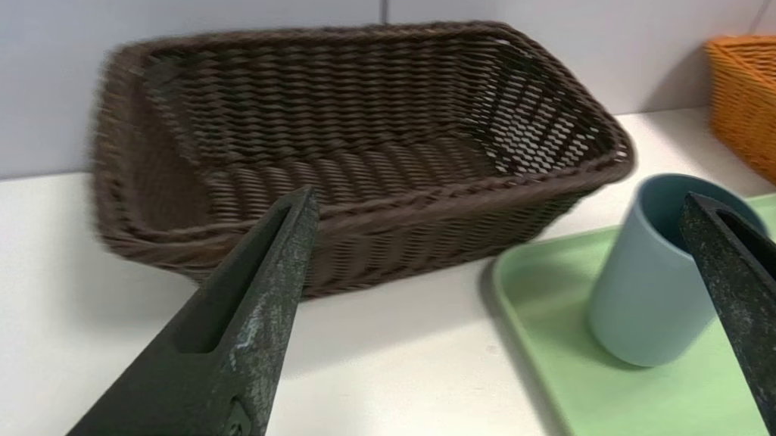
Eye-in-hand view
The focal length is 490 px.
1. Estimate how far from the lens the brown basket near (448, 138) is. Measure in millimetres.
From the lens, the brown basket near (448, 138) is about 440mm away.
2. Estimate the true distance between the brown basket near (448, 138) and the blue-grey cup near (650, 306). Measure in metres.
The blue-grey cup near (650, 306) lies at a distance from the brown basket near (448, 138) of about 0.243m.
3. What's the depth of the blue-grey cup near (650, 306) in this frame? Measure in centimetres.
The blue-grey cup near (650, 306) has a depth from the camera of 26.0cm.
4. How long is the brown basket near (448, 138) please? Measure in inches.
The maximum extent of the brown basket near (448, 138) is roughly 11.5in.
